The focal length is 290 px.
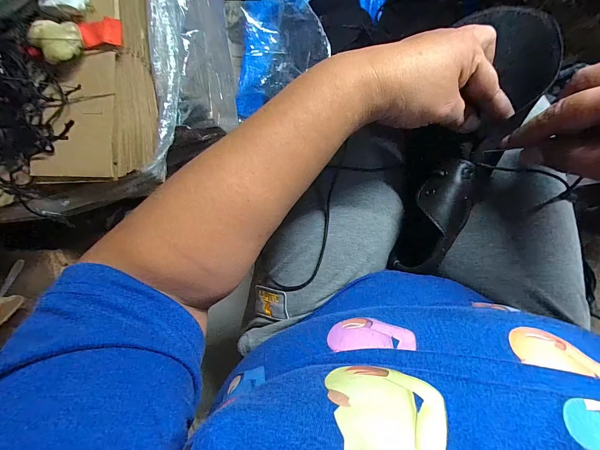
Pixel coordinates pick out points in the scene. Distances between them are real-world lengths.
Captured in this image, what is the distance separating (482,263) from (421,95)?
0.17m

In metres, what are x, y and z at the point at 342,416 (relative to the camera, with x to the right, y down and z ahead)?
(0.017, 0.077, 0.118)

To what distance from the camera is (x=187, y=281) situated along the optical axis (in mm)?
172

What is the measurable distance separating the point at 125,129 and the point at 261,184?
0.20m

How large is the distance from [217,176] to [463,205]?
20.7 centimetres

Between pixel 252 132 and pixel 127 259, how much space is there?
0.10m

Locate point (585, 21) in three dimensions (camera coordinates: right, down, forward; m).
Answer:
(0.378, -0.269, 0.385)

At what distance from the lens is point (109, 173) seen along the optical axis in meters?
0.28

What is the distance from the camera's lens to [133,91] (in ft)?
0.97

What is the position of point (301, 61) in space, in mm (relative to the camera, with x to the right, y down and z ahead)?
(2, -191, 338)

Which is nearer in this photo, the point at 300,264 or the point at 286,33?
the point at 300,264

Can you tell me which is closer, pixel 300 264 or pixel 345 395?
pixel 345 395

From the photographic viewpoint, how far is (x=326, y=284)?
0.27 metres

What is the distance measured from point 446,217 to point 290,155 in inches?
6.15

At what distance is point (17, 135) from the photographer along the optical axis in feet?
0.90

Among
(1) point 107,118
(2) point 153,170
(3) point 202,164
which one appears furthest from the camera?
(2) point 153,170

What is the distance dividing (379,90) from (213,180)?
0.384ft

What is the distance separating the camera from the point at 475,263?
26.6cm

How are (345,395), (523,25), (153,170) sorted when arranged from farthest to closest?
1. (153,170)
2. (523,25)
3. (345,395)

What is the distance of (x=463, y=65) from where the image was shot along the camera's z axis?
19.2 centimetres

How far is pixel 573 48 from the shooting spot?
40.4 centimetres

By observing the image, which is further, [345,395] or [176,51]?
[176,51]

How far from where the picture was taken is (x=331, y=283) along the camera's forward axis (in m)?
0.27
